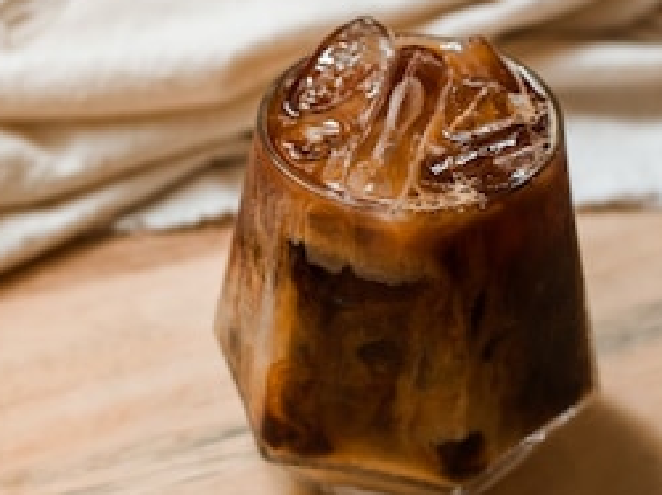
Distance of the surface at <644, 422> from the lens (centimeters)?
59.3 cm
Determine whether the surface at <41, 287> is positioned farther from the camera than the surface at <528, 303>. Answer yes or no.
Yes
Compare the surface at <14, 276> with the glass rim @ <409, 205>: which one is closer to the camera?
The glass rim @ <409, 205>
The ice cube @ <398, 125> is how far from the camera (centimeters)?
52.4 cm
